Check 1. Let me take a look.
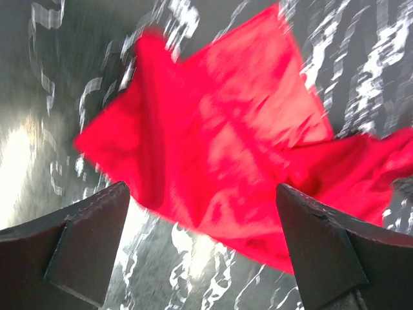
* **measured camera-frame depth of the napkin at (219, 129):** 0.215 m
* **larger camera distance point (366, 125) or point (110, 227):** Point (366, 125)
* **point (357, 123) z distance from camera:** 0.338 m
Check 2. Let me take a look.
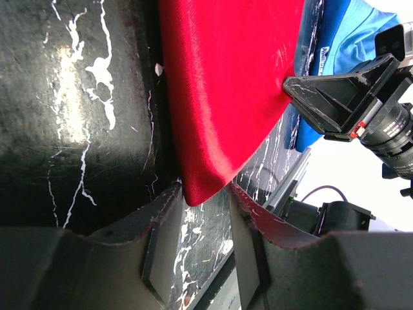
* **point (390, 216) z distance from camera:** 0.730 m
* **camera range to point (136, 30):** 0.098 m
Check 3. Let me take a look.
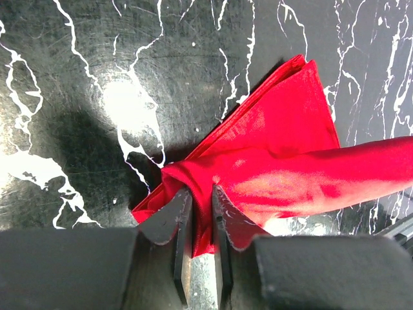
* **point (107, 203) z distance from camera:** 0.142 m
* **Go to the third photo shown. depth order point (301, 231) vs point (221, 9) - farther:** Point (301, 231)
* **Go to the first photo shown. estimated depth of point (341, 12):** 0.300 m
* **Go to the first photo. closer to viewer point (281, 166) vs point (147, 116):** Point (147, 116)
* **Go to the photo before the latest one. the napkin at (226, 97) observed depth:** 0.160 m
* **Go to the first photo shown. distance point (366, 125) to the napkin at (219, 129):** 0.250 m
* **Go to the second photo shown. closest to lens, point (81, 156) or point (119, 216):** Point (81, 156)
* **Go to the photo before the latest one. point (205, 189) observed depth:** 0.154 m
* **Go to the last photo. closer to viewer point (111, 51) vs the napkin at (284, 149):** Point (111, 51)
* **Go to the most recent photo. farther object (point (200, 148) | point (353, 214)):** Point (353, 214)
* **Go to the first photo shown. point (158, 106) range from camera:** 0.199 m
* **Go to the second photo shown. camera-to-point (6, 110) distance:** 0.068 m
